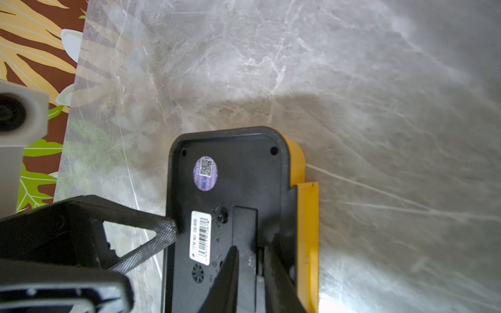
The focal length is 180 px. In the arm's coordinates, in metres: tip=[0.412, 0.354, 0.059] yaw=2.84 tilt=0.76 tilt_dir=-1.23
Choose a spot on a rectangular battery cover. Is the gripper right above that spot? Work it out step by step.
Rectangular battery cover: at (245, 227)
Where the gripper would land: (253, 253)
Offset right in the image: about -0.006 m
Offset up in the image: about 0.012 m
Image right, in the arm's axes = (cos(yaw), sin(yaw)) = (cos(2.84), sin(2.84)) = (-0.955, 0.297)
Image up, in the arm's axes = (-sin(yaw), cos(yaw)) = (-0.297, -0.955)
Move = offset right * image right + offset up * image up = -0.006 * (-0.955, 0.297) + 0.012 * (-0.297, -0.955) = (0.002, -0.013) m
Goal = tip + move = (0.412, 0.354) + (0.002, -0.013) = (0.414, 0.341) m
Distance to move = sqrt(0.002^2 + (-0.013)^2) = 0.013 m
Lined up (within 0.02 m)? 0.013 < 0.02, so yes
